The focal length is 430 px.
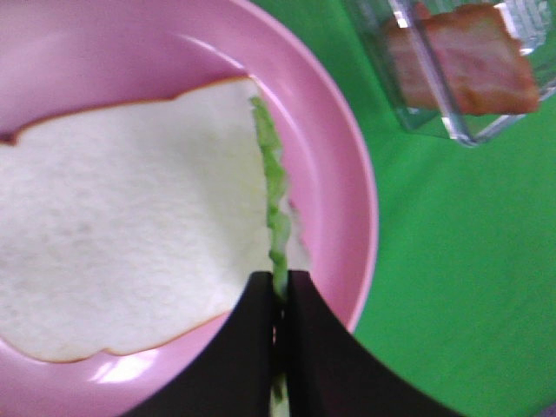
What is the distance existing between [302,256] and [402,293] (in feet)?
0.259

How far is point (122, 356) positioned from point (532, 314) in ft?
0.850

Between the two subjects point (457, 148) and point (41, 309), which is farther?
point (457, 148)

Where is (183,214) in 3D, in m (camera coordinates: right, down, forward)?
(-0.038, 0.010, 0.176)

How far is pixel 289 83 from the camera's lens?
0.638 ft

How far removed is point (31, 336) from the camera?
16.6 centimetres

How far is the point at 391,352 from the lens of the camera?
0.253 m

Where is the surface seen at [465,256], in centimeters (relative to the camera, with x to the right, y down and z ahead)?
(11.6, 4.1, 26.6)

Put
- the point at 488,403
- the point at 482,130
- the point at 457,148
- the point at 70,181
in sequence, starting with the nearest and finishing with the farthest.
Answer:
the point at 70,181 < the point at 482,130 < the point at 457,148 < the point at 488,403

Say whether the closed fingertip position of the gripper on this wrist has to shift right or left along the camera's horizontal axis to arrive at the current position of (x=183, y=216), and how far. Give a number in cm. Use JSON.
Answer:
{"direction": "left", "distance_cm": 3.8}

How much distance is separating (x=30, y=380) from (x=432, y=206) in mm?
219

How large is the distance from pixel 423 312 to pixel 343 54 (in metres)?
0.157

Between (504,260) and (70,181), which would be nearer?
(70,181)

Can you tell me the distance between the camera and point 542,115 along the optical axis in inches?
10.97

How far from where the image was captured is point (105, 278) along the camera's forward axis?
0.171 meters

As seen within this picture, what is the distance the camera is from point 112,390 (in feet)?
0.626

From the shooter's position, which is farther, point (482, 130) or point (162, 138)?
point (482, 130)

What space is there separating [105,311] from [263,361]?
0.118 meters

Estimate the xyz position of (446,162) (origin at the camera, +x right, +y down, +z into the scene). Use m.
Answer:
(0.101, -0.016, 0.256)

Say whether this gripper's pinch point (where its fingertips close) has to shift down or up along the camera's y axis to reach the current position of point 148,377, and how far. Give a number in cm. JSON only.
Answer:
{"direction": "down", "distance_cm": 5.3}

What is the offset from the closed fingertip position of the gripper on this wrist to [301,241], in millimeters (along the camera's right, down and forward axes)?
(12, -6, 91)

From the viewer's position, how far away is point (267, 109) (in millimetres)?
194

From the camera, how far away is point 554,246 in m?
0.292

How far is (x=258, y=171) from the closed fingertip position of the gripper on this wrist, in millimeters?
76

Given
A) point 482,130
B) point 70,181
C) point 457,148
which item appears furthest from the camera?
point 457,148

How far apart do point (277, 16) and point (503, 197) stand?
0.179 metres

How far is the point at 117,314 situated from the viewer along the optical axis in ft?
0.569
